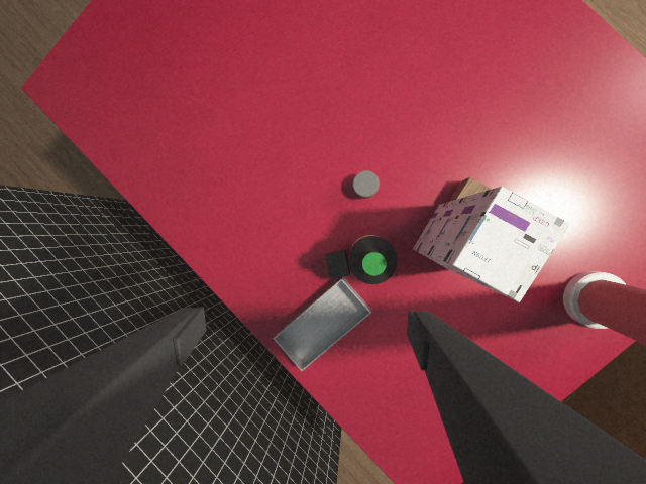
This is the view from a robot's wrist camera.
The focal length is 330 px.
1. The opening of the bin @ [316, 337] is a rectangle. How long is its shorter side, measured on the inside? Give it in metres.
0.071
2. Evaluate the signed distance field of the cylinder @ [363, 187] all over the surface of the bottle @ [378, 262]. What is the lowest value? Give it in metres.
0.063
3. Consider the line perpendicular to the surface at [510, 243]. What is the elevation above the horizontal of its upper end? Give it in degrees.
90
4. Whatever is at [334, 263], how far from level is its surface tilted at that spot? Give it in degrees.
0
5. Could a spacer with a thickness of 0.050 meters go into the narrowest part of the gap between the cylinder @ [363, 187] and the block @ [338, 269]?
yes
